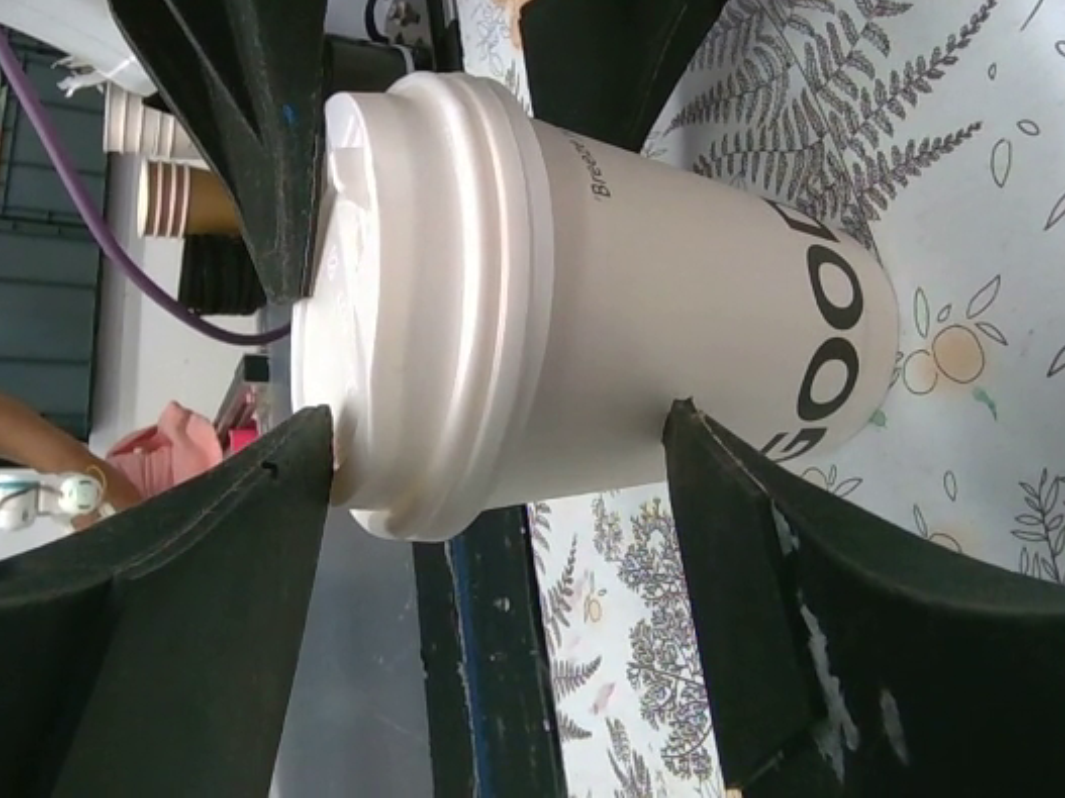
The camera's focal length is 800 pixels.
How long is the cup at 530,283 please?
12.1 centimetres
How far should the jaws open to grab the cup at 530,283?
7.1 centimetres
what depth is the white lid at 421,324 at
12.1 centimetres
